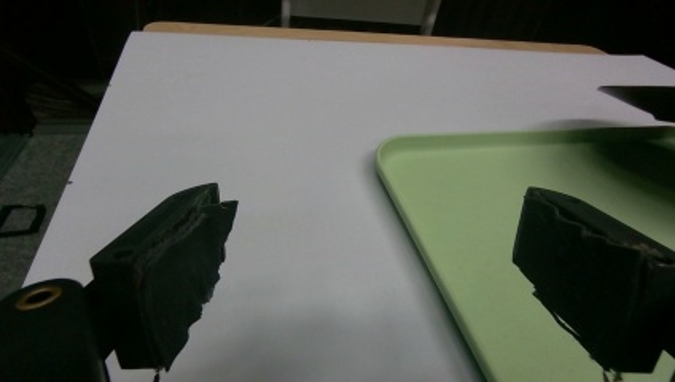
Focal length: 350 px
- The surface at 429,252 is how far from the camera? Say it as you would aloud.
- one hundred ninety-five millimetres
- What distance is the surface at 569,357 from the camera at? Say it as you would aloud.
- one hundred seventy millimetres
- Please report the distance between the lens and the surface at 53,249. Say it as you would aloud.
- one hundred seventy-nine millimetres
